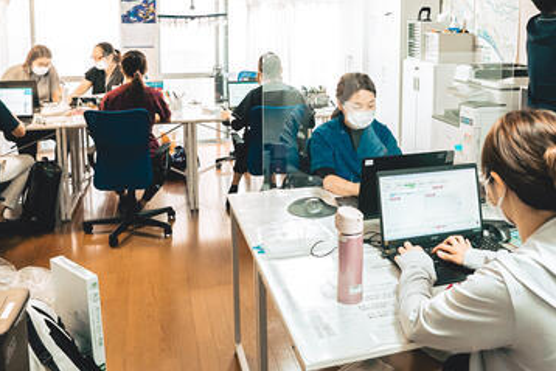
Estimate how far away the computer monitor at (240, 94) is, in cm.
481.2
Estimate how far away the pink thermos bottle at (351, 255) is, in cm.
151.9
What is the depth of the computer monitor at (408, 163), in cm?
202.7
